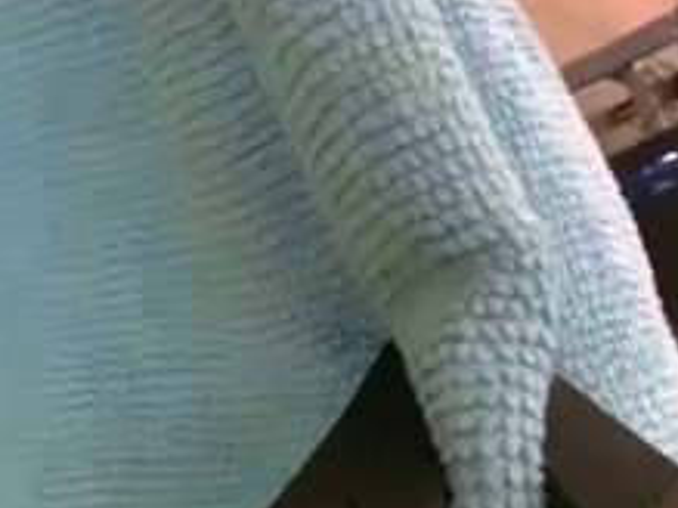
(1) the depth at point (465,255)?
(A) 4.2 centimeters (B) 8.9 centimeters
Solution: B
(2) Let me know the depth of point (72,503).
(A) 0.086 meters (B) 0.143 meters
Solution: B
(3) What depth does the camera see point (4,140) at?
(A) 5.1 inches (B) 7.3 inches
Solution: A
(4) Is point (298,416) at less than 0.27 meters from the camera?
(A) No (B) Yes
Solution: B
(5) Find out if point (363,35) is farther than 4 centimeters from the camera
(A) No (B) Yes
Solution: B
